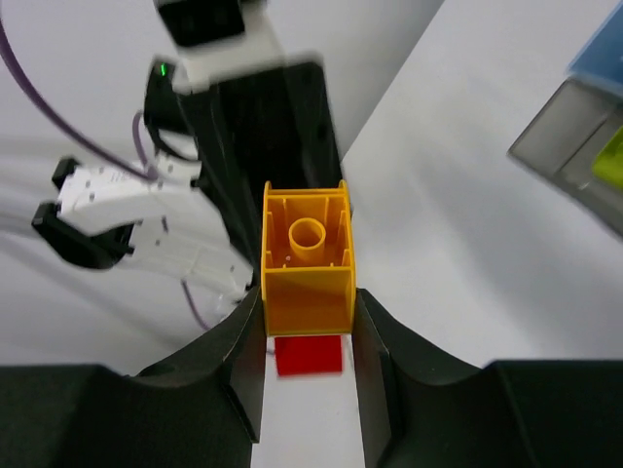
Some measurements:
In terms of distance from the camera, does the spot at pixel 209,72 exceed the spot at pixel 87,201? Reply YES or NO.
NO

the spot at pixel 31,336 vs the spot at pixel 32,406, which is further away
the spot at pixel 31,336

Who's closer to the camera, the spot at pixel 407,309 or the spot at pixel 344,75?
the spot at pixel 407,309

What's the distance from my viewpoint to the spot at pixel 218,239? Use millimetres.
577 millimeters

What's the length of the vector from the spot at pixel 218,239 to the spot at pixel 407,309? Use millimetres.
293 millimeters

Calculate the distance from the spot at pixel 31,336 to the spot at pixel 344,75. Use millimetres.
1220 millimeters

